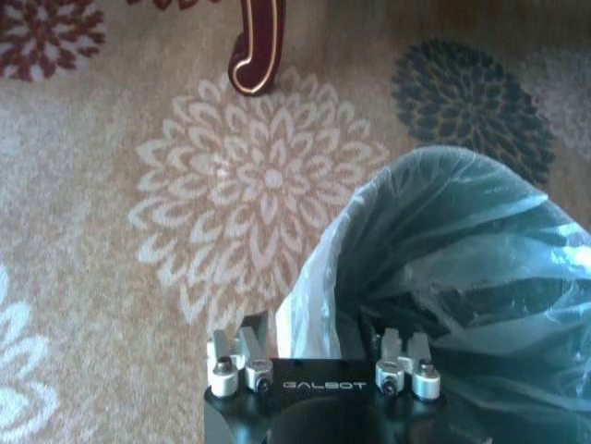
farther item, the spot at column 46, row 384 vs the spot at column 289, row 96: the spot at column 289, row 96
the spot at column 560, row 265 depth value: 9.0 in
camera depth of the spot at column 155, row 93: 24.6 in
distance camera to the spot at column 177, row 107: 24.3 in
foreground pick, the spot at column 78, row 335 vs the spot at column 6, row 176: the spot at column 78, row 335
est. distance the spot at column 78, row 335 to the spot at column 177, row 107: 14.2 in
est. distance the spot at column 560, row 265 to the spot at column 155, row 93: 26.6 in
